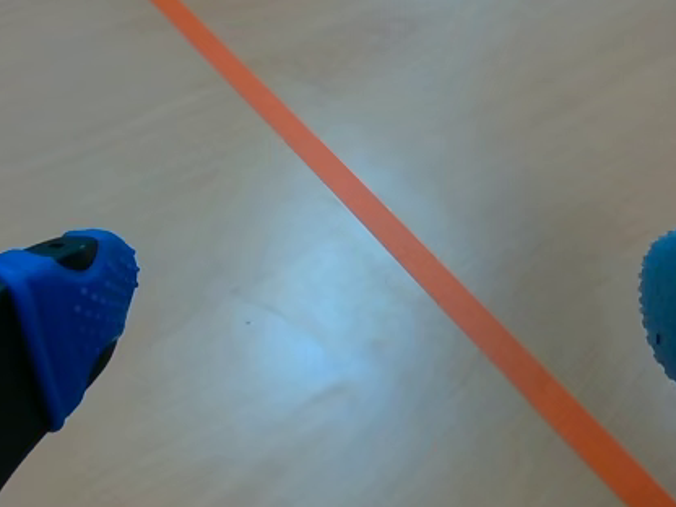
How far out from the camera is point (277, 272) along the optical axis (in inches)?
13.78

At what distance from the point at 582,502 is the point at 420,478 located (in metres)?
0.073

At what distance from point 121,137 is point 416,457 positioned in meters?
0.262

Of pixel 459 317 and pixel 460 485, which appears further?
pixel 459 317

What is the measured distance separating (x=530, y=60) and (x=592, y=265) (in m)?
0.173

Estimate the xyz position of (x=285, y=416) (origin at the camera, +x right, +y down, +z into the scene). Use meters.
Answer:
(-0.025, 0.077, 0.307)

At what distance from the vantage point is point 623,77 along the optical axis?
1.468ft

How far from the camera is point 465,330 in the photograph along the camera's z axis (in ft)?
1.096

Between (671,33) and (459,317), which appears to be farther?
(671,33)

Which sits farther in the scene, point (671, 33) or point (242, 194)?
point (671, 33)

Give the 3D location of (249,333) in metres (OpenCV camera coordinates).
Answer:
(-0.045, 0.041, 0.330)

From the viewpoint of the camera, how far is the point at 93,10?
469mm

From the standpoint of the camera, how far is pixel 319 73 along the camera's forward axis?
0.438m

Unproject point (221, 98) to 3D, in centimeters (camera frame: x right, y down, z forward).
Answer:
(-7.7, -10.4, 42.2)

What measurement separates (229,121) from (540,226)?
20.4 centimetres

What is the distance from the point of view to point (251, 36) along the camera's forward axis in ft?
1.503

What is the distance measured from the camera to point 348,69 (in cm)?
44.1

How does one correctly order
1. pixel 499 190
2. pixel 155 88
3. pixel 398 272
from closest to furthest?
pixel 398 272 < pixel 499 190 < pixel 155 88

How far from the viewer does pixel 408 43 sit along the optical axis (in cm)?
45.9

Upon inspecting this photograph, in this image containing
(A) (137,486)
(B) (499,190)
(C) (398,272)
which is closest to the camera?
(A) (137,486)

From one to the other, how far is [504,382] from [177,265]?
182mm

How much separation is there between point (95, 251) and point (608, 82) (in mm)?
431

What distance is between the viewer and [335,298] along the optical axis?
0.342 meters
